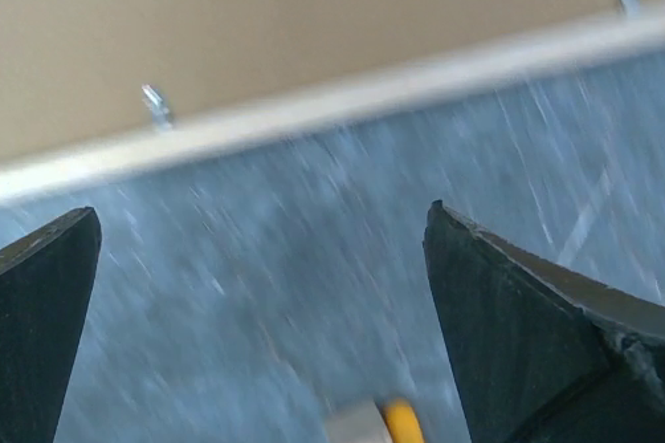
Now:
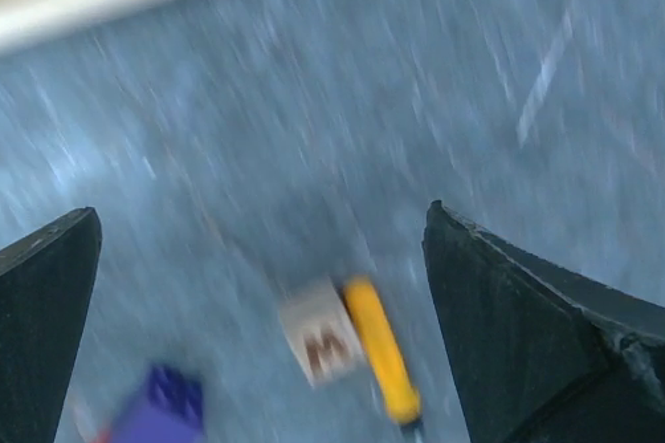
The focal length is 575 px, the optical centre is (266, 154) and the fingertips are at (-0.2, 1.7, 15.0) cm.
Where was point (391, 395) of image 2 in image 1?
out of view
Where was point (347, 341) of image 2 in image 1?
out of view
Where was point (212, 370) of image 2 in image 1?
out of view
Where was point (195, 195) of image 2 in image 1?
[257, 314]
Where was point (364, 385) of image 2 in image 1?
out of view
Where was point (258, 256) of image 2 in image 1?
[309, 374]
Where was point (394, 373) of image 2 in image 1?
out of view
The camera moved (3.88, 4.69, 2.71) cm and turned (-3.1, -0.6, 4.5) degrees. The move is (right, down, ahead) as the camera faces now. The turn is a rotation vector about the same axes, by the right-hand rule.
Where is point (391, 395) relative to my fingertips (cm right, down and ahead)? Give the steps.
In image 1: out of view, so can't triangulate
Depth by eye ~ 28.8 cm
Right of the camera = (x - centre x) * depth / focal length = (391 - 266) * 28.8 / 575 = 6.3 cm
Down from the camera = (y - centre y) * depth / focal length = (395 - 154) * 28.8 / 575 = 12.1 cm
Offset = (right, down, depth) - fingertips = (6.3, 12.1, 28.8) - (-0.2, 1.7, 15.0) = (6.5, 10.4, 13.8) cm
Would closing now pinch that exact spot? no
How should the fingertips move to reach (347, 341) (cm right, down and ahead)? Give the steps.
In image 1: out of view, so can't triangulate
Depth by eye ~ 26.0 cm
Right of the camera = (x - centre x) * depth / focal length = (347 - 266) * 26.0 / 575 = 3.7 cm
Down from the camera = (y - centre y) * depth / focal length = (341 - 154) * 26.0 / 575 = 8.5 cm
Offset = (right, down, depth) - fingertips = (3.7, 8.5, 26.0) - (-0.2, 1.7, 15.0) = (3.9, 6.8, 11.0) cm
Would closing now pinch that exact spot? no
